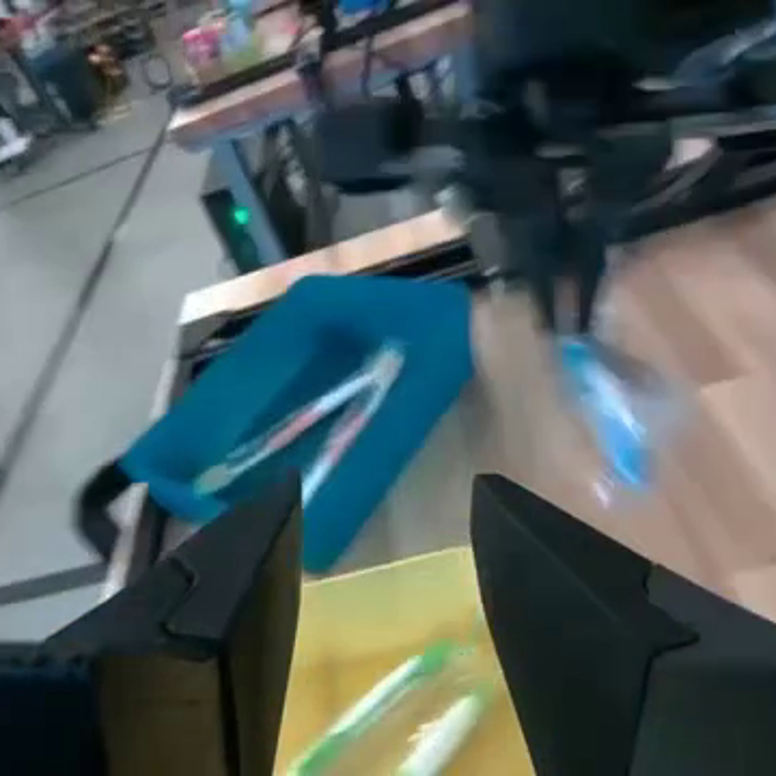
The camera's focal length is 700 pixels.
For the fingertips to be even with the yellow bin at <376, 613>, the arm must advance 0.237m.
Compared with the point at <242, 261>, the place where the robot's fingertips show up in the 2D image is lower.
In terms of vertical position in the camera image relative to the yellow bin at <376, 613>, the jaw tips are further up.
